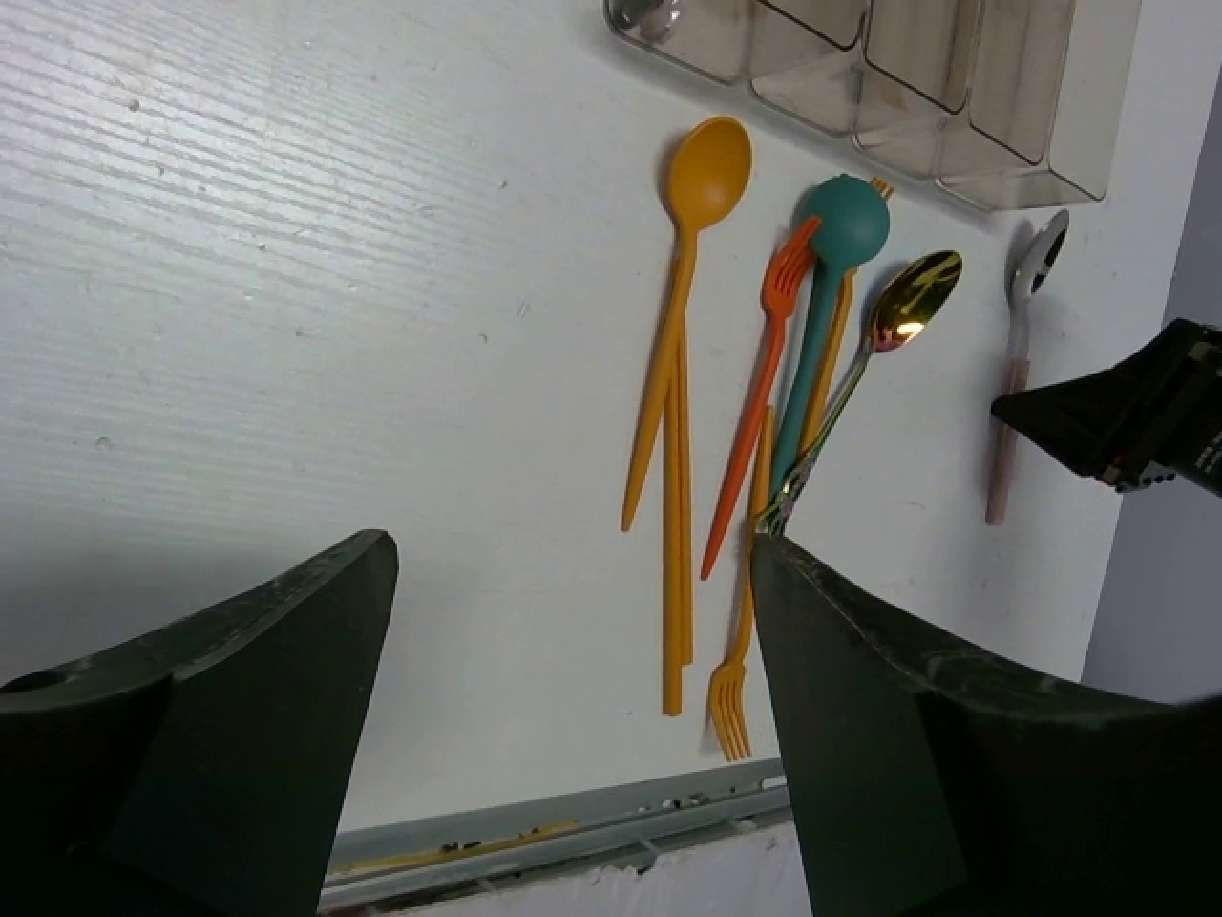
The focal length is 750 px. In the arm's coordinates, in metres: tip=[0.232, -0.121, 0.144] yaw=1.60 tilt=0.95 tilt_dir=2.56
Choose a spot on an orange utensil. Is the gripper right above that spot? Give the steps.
Orange utensil: pixel (791, 262)
Where the gripper would land: (338, 468)
Error right in the picture ≈ 0.214 m
Error up in the picture ≈ 0.081 m
Picture right, in the arm's axes = (cos(yaw), sin(yaw)) = (cos(1.60), sin(1.60)) = (-0.029, 1.000)
Picture up, in the arm's axes = (-sin(yaw), cos(yaw)) = (-1.000, -0.029)
Move = error right × picture right + error up × picture up = 0.214 × (-0.029, 1.000) + 0.081 × (-1.000, -0.029) = (-0.087, 0.212) m
Target = tip + move = (0.232, -0.121) + (-0.087, 0.212) = (0.145, 0.091) m
Length of the move = √((-0.087)² + 0.212²) = 0.229 m
Lined up (within 0.02 m)? 0.229 ≥ 0.02, so no
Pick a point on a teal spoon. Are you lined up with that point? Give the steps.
Teal spoon: pixel (854, 214)
Where the gripper would land: (338, 468)
Error right in the picture ≈ 0.234 m
Error up in the picture ≈ 0.102 m
Picture right, in the arm's axes = (cos(yaw), sin(yaw)) = (cos(1.60), sin(1.60)) = (-0.029, 1.000)
Picture up, in the arm's axes = (-sin(yaw), cos(yaw)) = (-1.000, -0.029)
Move = error right × picture right + error up × picture up = 0.234 × (-0.029, 1.000) + 0.102 × (-1.000, -0.029) = (-0.109, 0.231) m
Target = tip + move = (0.232, -0.121) + (-0.109, 0.231) = (0.123, 0.110) m
Length of the move = √((-0.109)² + 0.231²) = 0.255 m
Lined up (within 0.02 m)? 0.255 ≥ 0.02, so no
